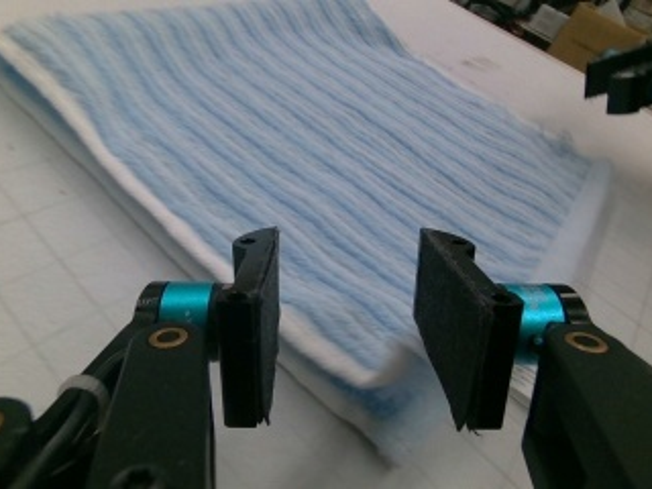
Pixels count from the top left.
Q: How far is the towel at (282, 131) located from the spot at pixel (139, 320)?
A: 171 mm
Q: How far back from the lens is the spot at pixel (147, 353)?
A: 63 mm
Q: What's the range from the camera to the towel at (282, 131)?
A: 230 mm
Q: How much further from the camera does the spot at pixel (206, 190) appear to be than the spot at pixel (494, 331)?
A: 107 mm
